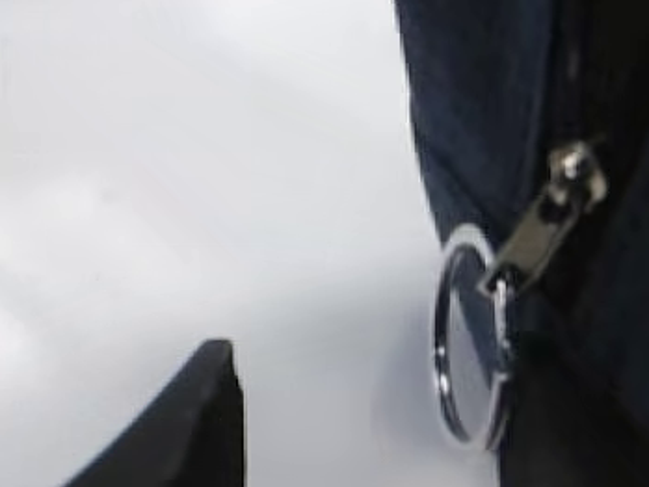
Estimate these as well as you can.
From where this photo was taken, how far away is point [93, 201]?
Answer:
Approximately 24.3 centimeters.
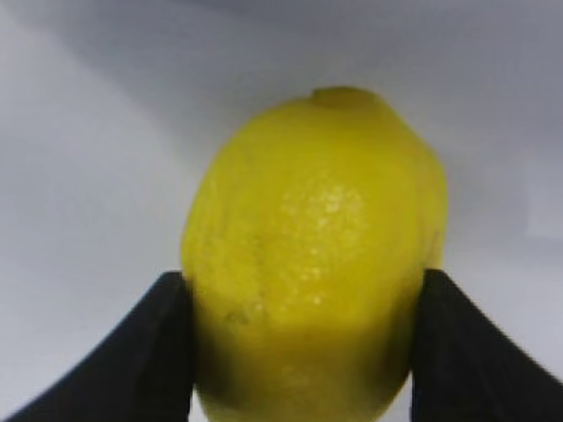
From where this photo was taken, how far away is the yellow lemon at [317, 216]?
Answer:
Approximately 10.8 centimeters.
